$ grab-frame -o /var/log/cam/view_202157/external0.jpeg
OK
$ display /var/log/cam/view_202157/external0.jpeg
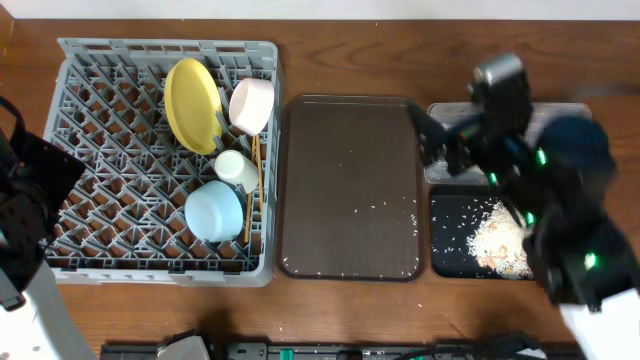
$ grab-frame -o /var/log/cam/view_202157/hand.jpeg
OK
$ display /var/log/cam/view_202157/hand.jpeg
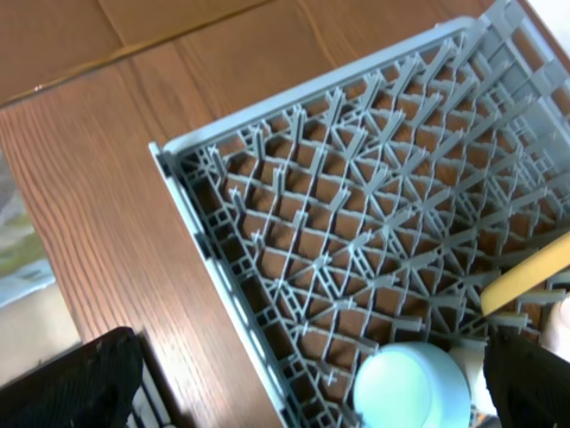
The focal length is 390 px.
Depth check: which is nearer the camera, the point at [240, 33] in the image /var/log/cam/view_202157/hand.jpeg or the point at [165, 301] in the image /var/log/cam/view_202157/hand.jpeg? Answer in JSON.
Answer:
{"result": "point at [165, 301] in the image /var/log/cam/view_202157/hand.jpeg"}
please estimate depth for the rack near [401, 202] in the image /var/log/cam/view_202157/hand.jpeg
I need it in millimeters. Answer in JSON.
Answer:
{"result_mm": 510}
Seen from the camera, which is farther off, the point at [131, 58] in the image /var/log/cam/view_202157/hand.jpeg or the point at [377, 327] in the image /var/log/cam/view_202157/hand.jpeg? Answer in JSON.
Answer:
{"result": "point at [131, 58] in the image /var/log/cam/view_202157/hand.jpeg"}
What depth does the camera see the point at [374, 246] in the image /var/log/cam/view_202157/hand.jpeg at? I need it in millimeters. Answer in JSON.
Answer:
{"result_mm": 494}
